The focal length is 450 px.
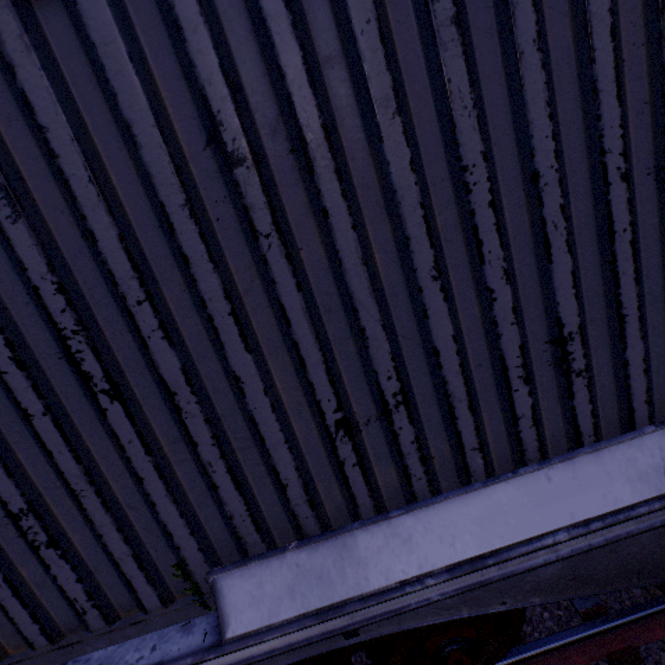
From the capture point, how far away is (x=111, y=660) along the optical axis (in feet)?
7.31

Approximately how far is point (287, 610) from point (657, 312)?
217 cm

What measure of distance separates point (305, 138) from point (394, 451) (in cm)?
139

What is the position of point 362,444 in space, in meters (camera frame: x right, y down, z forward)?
(0.15, 0.51, 2.05)

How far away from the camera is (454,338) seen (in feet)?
6.19

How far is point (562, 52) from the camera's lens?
158 centimetres

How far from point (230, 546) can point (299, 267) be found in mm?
1395

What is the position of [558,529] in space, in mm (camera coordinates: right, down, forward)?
(1050, 909, 1995)

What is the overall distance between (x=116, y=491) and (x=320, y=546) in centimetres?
95

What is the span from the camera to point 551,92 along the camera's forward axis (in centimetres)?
161

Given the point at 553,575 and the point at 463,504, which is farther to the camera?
the point at 553,575

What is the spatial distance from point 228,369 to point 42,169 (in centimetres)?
98

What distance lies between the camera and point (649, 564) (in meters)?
2.24

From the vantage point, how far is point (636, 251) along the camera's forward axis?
5.94ft

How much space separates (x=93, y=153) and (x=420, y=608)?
248cm

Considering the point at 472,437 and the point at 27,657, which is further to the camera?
the point at 27,657

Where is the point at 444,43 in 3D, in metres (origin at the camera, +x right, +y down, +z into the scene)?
(0.40, -1.03, 1.54)

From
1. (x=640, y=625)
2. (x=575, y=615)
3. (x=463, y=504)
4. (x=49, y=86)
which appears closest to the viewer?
(x=49, y=86)

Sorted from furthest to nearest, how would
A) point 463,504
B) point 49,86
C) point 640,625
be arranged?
point 640,625 → point 463,504 → point 49,86

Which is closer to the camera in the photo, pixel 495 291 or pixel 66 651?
pixel 495 291

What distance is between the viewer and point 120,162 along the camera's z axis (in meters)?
1.66

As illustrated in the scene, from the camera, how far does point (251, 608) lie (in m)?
2.10

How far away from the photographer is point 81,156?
5.31ft
